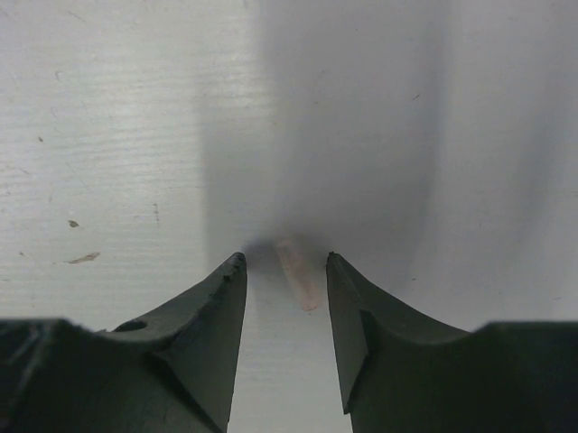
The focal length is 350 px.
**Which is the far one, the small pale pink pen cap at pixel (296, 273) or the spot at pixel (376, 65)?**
It would be the small pale pink pen cap at pixel (296, 273).

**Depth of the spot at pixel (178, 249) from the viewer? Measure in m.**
Roughly 0.150 m from the viewpoint.

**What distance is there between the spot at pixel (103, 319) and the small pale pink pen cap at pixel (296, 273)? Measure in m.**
Just about 0.095 m.

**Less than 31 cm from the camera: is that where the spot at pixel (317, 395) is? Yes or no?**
Yes.

